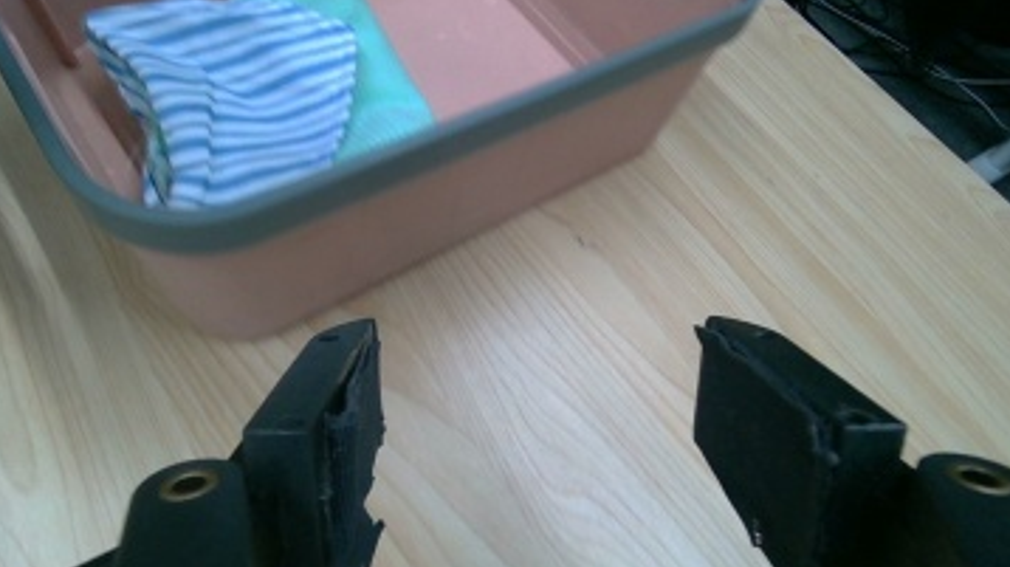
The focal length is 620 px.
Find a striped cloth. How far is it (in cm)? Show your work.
Position in the image: (232, 71)
Edges: (136, 112), (354, 66)
Size in pixels = sqrt((354 - 136)^2 + (112 - 66)^2) = 223 px
Actual size: about 8.8 cm
Depth = focal length * actual size / size in pixels = 620 * 8.8 / 223 = 24.5 cm
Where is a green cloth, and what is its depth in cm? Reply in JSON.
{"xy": [390, 111], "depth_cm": 26.2}
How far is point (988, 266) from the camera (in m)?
0.322
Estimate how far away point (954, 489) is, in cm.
6.2
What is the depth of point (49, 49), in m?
0.262
